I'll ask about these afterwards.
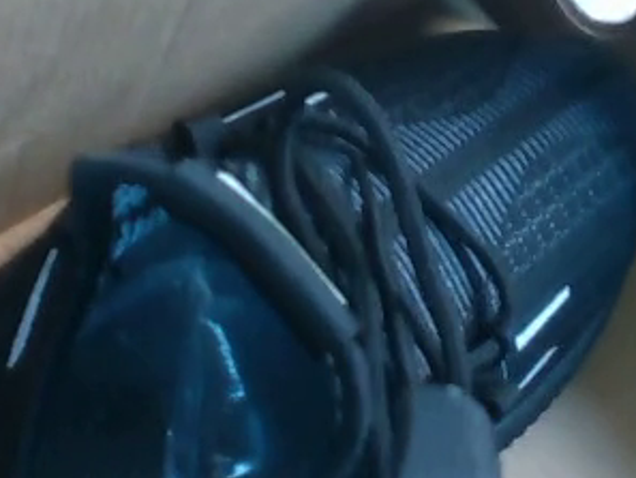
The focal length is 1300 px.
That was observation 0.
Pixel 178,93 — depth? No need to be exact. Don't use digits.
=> Twenty-eight centimetres
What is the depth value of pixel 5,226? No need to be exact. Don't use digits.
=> Twenty-eight centimetres
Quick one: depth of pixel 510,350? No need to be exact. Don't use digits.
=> Twenty-six centimetres
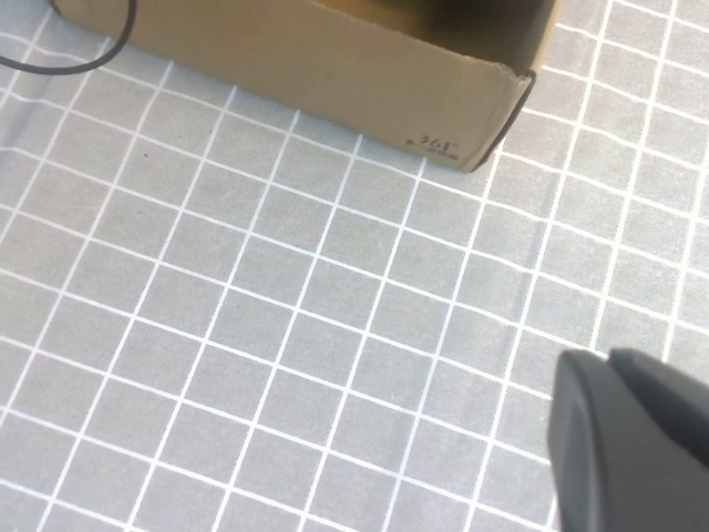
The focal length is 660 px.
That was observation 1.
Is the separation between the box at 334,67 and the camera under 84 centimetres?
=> Yes
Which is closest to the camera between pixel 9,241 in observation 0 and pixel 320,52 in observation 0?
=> Pixel 9,241 in observation 0
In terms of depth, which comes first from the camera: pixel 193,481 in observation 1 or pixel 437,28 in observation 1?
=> Pixel 193,481 in observation 1
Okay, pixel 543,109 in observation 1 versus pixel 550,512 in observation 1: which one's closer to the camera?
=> Pixel 550,512 in observation 1
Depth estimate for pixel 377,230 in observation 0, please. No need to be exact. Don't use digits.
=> Twenty-five centimetres
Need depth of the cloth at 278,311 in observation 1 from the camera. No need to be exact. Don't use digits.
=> Forty-four centimetres
